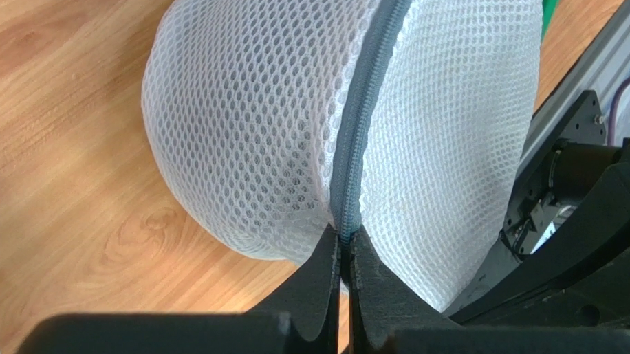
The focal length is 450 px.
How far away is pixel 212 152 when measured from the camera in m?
0.16

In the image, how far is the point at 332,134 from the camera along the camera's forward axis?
0.12 m

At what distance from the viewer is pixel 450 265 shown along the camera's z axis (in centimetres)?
19.7

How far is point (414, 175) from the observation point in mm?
177

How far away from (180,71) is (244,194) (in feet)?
0.18

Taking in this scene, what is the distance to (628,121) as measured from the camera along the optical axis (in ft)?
1.72

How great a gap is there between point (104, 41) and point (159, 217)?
90 mm

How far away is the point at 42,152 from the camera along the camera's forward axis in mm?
209

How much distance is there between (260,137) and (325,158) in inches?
1.25

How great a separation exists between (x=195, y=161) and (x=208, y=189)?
0.037 feet

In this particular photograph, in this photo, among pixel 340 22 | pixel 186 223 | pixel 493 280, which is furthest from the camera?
pixel 493 280

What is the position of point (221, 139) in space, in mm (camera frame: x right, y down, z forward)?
(-32, -13, 157)

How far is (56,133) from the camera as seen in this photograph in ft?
0.69

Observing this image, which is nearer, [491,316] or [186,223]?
[491,316]

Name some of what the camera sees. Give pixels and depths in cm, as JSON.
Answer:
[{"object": "bag", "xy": [253, 130], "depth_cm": 14.8}]

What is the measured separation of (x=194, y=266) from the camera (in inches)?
10.03

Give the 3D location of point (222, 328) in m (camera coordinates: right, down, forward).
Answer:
(-0.007, 0.011, 0.034)

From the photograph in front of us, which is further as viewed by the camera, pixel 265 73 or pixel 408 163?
pixel 408 163
